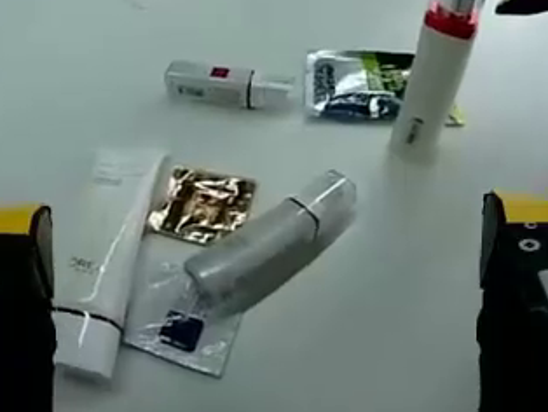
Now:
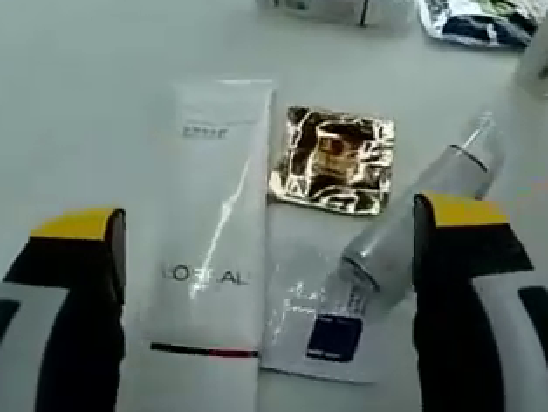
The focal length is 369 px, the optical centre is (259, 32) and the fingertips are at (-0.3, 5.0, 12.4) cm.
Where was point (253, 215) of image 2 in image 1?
[131, 238]
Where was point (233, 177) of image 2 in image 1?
[122, 213]
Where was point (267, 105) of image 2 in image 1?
[157, 164]
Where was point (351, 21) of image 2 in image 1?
[240, 105]
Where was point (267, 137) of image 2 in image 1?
[152, 186]
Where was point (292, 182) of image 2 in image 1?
[167, 220]
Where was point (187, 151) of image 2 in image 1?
[94, 193]
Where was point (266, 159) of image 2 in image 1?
[148, 202]
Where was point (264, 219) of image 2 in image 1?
[139, 242]
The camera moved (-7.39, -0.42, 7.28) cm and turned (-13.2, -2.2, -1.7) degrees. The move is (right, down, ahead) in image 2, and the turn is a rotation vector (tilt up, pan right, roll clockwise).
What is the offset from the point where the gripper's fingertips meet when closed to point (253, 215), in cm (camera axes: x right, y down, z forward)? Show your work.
In image 1: (131, 238)
Lens distortion: too large to triangulate
Depth by eye ≈ 14.9 cm
Right of the camera ≈ -0.3 cm
Down from the camera ≈ 8.1 cm
Offset = (right, down, depth) - fingertips = (-0.3, 8.1, 14.9) - (-0.3, 5.0, 12.4) = (0.0, 3.1, 2.5) cm
Would the fingertips close on that exact spot? no
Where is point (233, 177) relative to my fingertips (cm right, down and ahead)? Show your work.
In image 1: (122, 213)
Lens distortion: too large to triangulate
Depth by eye ≈ 16.1 cm
Right of the camera ≈ -1.2 cm
Down from the camera ≈ 6.7 cm
Offset = (right, down, depth) - fingertips = (-1.2, 6.7, 16.1) - (-0.3, 5.0, 12.4) = (-0.9, 1.7, 3.7) cm
Would the fingertips close on that exact spot? no
